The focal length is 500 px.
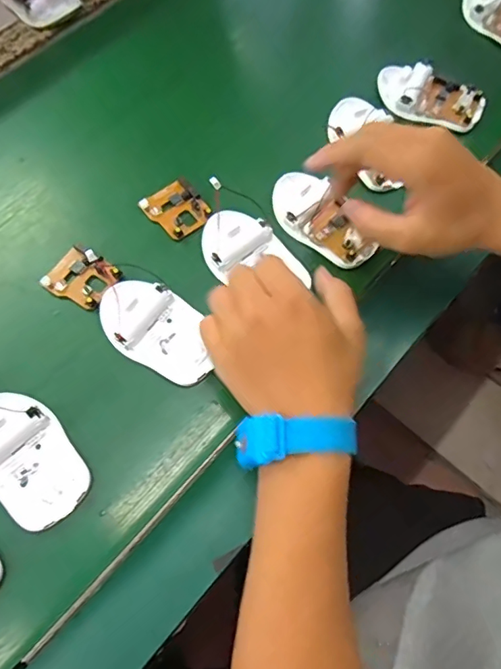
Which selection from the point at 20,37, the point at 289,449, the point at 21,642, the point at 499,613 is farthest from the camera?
the point at 20,37

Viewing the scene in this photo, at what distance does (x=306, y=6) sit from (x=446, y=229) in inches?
23.57

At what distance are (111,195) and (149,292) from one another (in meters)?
0.46

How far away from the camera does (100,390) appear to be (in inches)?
15.31

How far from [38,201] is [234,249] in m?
0.18

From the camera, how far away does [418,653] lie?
38.7 centimetres

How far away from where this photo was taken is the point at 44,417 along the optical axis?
13.74 inches

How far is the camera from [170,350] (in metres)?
0.38

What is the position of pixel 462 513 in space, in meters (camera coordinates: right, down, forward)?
(0.221, 0.186, 0.525)

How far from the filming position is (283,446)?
280 millimetres

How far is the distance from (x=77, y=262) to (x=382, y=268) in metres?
0.24

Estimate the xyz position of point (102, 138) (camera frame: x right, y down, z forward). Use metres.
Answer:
(-0.220, -0.291, 0.751)

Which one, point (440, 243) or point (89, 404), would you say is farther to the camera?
point (89, 404)

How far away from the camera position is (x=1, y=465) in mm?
341

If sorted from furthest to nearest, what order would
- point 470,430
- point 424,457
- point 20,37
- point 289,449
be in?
point 470,430 → point 424,457 → point 20,37 → point 289,449

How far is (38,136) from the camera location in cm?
68.8

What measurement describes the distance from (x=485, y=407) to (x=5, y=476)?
1125 millimetres

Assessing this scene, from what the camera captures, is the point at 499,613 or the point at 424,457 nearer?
the point at 499,613

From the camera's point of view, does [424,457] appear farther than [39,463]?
Yes

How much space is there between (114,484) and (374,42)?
0.73m

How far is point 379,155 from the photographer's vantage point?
305 mm

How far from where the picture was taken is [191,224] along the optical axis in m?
0.42

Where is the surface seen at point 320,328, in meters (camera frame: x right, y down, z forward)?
(0.041, -0.003, 0.297)
